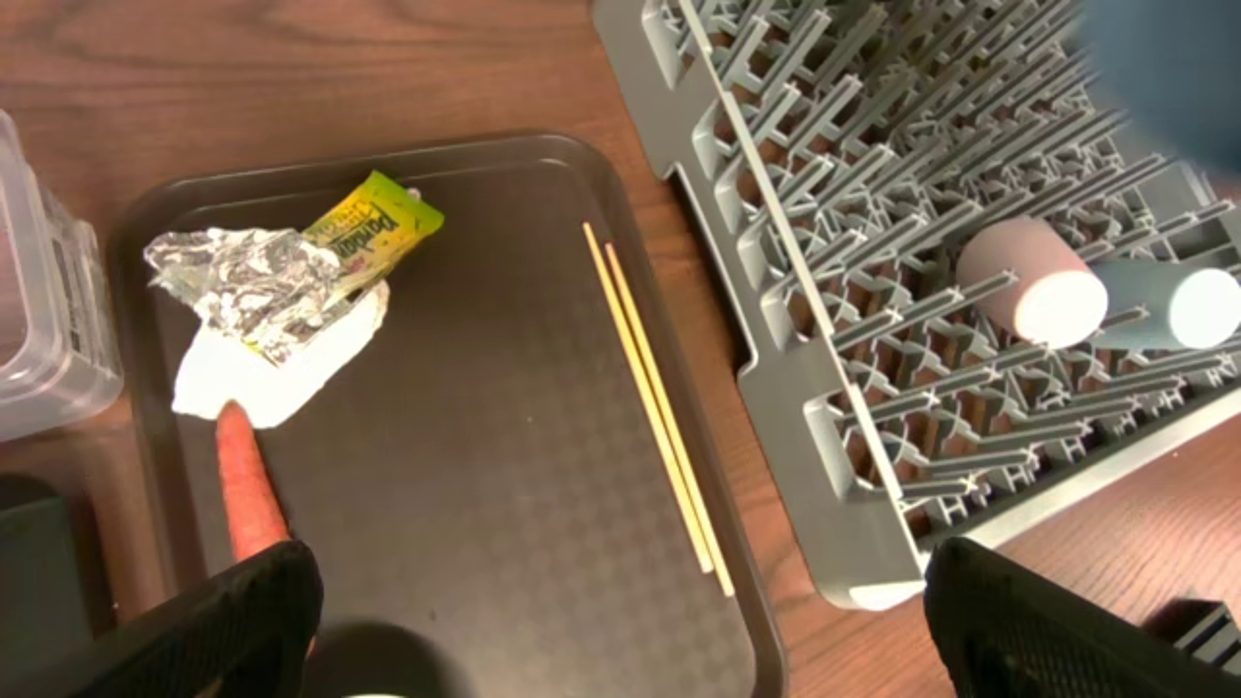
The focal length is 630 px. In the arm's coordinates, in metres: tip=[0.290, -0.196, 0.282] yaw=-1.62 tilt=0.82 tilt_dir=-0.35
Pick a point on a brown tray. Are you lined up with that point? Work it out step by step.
Brown tray: at (468, 468)
Spot straight below the gripper: (465, 559)
Gap right in the picture ≈ -0.003 m
Gap up in the picture ≈ 0.051 m
Picture right, in the arm's axes = (cos(yaw), sin(yaw)) = (cos(-1.62), sin(-1.62)) = (-0.049, -0.999)
Picture up, in the arm's axes = (-sin(yaw), cos(yaw)) = (0.999, -0.049)
Move = gap right * picture right + gap up * picture up = -0.003 * (-0.049, -0.999) + 0.051 * (0.999, -0.049) = (0.051, 0.000) m
Target = tip + move = (0.290, -0.196) + (0.051, 0.000) = (0.341, -0.196) m
Length of the move = sqrt(0.051^2 + 0.000^2) = 0.051 m
Lined up (within 0.02 m)? 0.051 >= 0.02, so no
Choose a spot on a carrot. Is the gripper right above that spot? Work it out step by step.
Carrot: at (253, 507)
Spot straight below the gripper: (465, 559)
Gap right in the picture ≈ -0.107 m
Gap up in the picture ≈ 0.024 m
Picture right, in the arm's axes = (cos(yaw), sin(yaw)) = (cos(-1.62), sin(-1.62)) = (-0.049, -0.999)
Picture up, in the arm's axes = (-sin(yaw), cos(yaw)) = (0.999, -0.049)
Move = gap right * picture right + gap up * picture up = -0.107 * (-0.049, -0.999) + 0.024 * (0.999, -0.049) = (0.029, 0.106) m
Target = tip + move = (0.290, -0.196) + (0.029, 0.106) = (0.319, -0.090) m
Length of the move = sqrt(0.029^2 + 0.106^2) = 0.110 m
Lined up (within 0.02 m)? 0.110 >= 0.02, so no
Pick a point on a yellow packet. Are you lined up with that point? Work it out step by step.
Yellow packet: at (381, 222)
Spot straight below the gripper: (465, 559)
Gap right in the picture ≈ -0.067 m
Gap up in the picture ≈ 0.189 m
Picture right, in the arm's axes = (cos(yaw), sin(yaw)) = (cos(-1.62), sin(-1.62)) = (-0.049, -0.999)
Picture up, in the arm's axes = (-sin(yaw), cos(yaw)) = (0.999, -0.049)
Move = gap right * picture right + gap up * picture up = -0.067 * (-0.049, -0.999) + 0.189 * (0.999, -0.049) = (0.192, 0.058) m
Target = tip + move = (0.290, -0.196) + (0.192, 0.058) = (0.482, -0.138) m
Length of the move = sqrt(0.192^2 + 0.058^2) = 0.201 m
Lined up (within 0.02 m)? 0.201 >= 0.02, so no
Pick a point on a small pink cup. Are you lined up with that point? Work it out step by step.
Small pink cup: at (1050, 309)
Spot straight below the gripper: (465, 559)
Gap right in the picture ≈ 0.348 m
Gap up in the picture ≈ 0.158 m
Picture right, in the arm's axes = (cos(yaw), sin(yaw)) = (cos(-1.62), sin(-1.62)) = (-0.049, -0.999)
Picture up, in the arm's axes = (-sin(yaw), cos(yaw)) = (0.999, -0.049)
Move = gap right * picture right + gap up * picture up = 0.348 * (-0.049, -0.999) + 0.158 * (0.999, -0.049) = (0.141, -0.355) m
Target = tip + move = (0.290, -0.196) + (0.141, -0.355) = (0.431, -0.551) m
Length of the move = sqrt(0.141^2 + (-0.355)^2) = 0.382 m
Lined up (within 0.02 m)? 0.382 >= 0.02, so no
